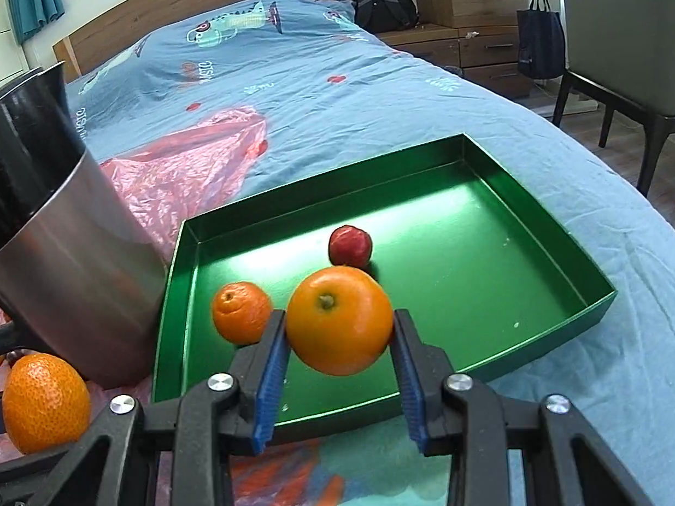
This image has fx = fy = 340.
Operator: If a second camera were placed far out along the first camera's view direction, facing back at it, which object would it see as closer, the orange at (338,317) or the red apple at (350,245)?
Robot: the red apple
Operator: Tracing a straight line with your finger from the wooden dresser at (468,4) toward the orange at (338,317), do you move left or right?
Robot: left
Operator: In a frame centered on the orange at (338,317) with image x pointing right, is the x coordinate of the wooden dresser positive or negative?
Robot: positive
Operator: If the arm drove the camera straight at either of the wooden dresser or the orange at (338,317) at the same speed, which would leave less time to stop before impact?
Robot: the orange
